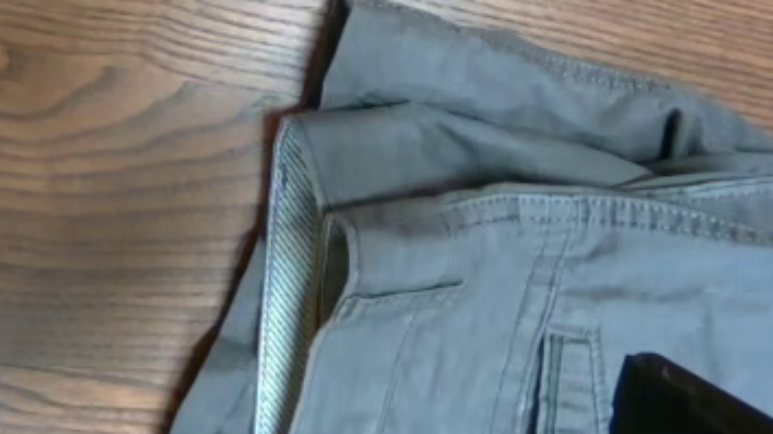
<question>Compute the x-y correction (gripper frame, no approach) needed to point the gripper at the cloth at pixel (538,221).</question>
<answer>right: 0.086 m and down: 0.074 m</answer>
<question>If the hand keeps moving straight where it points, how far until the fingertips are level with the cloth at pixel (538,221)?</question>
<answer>0.149 m</answer>
